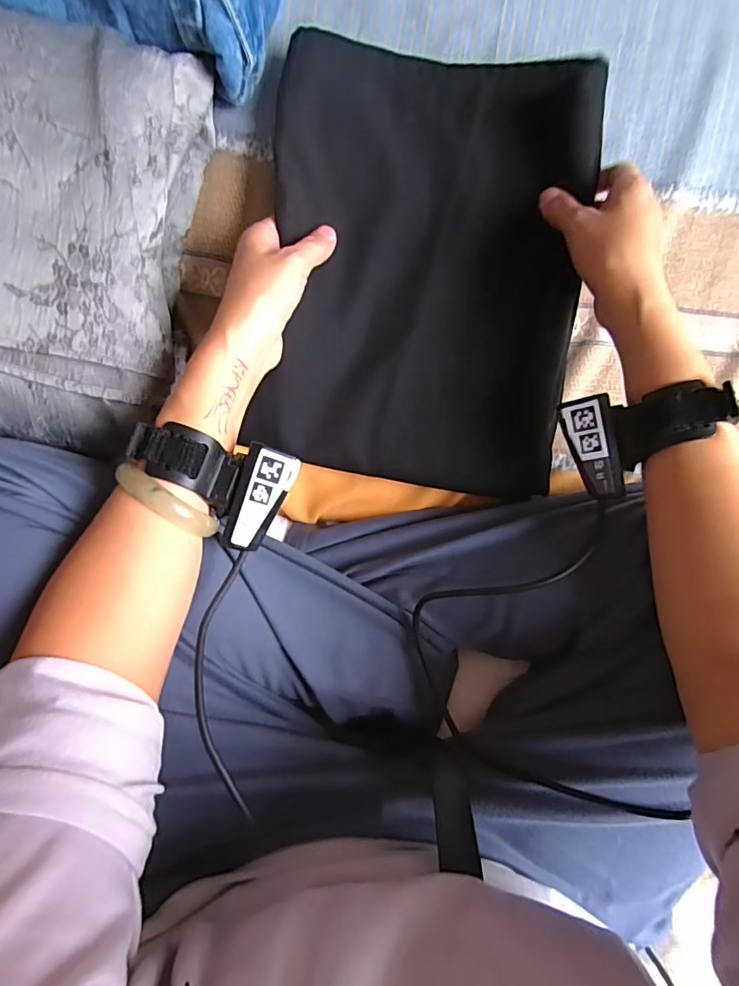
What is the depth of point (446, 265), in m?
0.379
